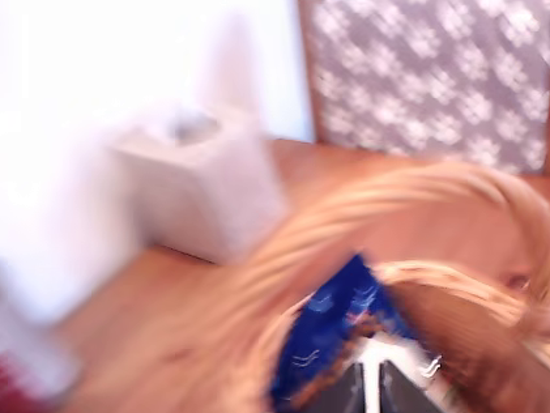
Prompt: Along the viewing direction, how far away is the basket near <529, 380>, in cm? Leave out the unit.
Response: 31.0

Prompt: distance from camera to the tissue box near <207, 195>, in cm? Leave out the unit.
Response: 53.4

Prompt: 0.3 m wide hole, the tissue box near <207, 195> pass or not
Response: Yep.

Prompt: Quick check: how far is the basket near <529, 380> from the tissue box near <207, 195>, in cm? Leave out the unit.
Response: 33.8

